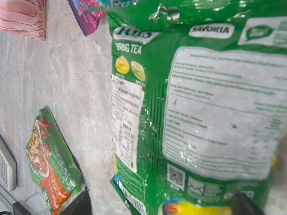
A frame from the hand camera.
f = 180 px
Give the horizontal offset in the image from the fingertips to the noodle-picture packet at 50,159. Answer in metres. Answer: It's 0.148 m left.
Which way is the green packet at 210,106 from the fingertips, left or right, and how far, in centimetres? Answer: That's 2.4 cm right.
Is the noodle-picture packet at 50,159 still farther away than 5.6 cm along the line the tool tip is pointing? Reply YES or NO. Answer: YES
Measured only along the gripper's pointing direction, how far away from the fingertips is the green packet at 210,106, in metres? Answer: Approx. 0.014 m.
